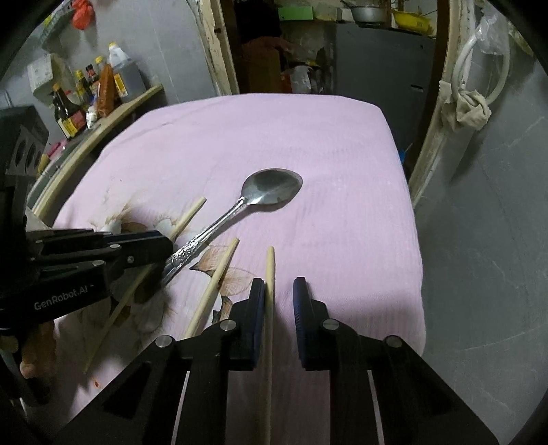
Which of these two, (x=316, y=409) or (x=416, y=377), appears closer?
(x=416, y=377)

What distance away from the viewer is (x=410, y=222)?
14.0 cm

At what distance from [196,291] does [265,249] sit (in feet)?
0.178

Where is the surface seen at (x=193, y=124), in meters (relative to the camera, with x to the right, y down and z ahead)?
(-0.111, -0.145, 0.245)

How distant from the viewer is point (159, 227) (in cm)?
15.8

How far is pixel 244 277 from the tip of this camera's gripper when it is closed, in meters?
0.022

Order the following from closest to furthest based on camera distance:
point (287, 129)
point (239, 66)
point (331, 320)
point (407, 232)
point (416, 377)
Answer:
point (416, 377)
point (331, 320)
point (407, 232)
point (287, 129)
point (239, 66)

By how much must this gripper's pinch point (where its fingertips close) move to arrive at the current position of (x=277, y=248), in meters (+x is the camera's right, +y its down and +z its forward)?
(0.000, -0.025, 0.010)

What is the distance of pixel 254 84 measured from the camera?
44.61 inches

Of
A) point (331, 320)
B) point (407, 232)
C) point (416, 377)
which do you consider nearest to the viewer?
point (416, 377)

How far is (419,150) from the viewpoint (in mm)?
621

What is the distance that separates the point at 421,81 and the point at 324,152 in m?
0.952

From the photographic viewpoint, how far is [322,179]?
0.555 ft

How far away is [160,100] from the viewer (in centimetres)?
56.8

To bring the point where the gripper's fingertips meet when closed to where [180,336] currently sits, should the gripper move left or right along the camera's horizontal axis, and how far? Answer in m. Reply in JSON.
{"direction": "left", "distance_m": 0.060}

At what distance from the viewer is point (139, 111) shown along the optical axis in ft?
1.692

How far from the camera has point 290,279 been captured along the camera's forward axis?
0.127m

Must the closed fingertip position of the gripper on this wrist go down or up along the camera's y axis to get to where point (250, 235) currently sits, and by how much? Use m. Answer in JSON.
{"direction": "up", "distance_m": 0.033}

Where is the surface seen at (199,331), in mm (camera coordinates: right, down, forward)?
(-47, 61, 112)

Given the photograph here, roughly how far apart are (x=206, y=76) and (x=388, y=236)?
672 mm

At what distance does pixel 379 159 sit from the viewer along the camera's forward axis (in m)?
0.180

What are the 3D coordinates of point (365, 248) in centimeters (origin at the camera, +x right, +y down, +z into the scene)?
(6.1, 1.2, 13.3)

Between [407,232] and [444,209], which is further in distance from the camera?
[444,209]

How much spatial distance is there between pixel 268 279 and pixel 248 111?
0.226 metres

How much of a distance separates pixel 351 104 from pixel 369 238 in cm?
22.0

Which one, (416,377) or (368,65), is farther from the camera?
(368,65)
